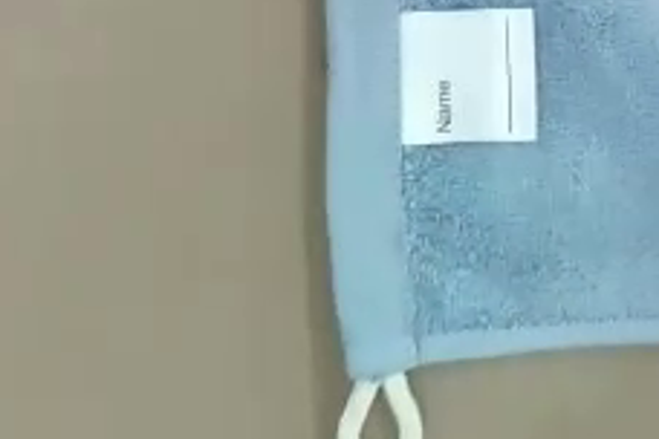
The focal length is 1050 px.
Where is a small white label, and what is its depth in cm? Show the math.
Location: (463, 62)
Opposite edges: (399, 79), (532, 75)
Span in pixels = √((532 − 399)² + (79 − 75)²) = 133 px
Real span ≈ 3.3 cm
Distance from the camera = focal length × real span ÷ span in pixels = 1050 × 3.3 ÷ 133 = 26.1 cm
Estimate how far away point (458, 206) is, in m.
0.26
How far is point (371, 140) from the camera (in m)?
0.25
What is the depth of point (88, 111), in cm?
23.5
